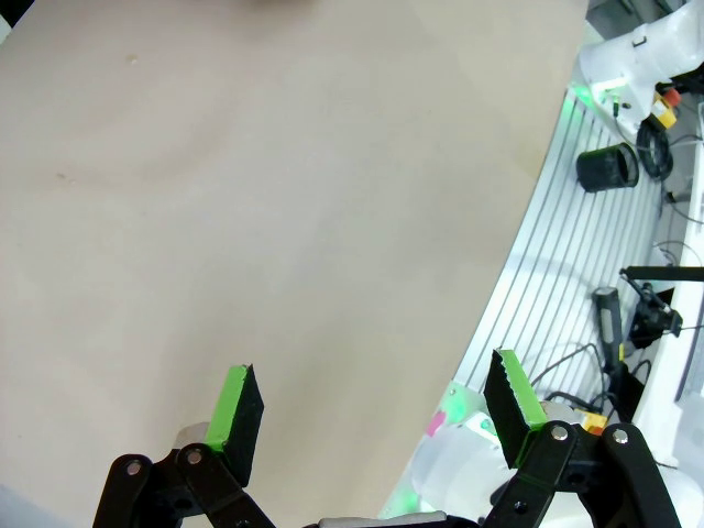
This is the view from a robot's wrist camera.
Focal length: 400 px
Q: What's the depth to point (275, 285), in m? No need to be exact. Leave out the unit.
A: 0.35
Q: Can you tell how far point (288, 426) is from the camera, in m? No need to be exact. Leave out the unit.
A: 0.36
Q: What's the camera depth reading for point (354, 188), in m? No need to be exact. Leave out the unit.
A: 0.37
Q: Which has more distance from the camera: point (364, 452) or point (681, 224)?
A: point (681, 224)
Q: how far away is point (149, 86) from the camera in this shot
Measure in m. No need to be exact. Leave out the unit.
A: 0.31
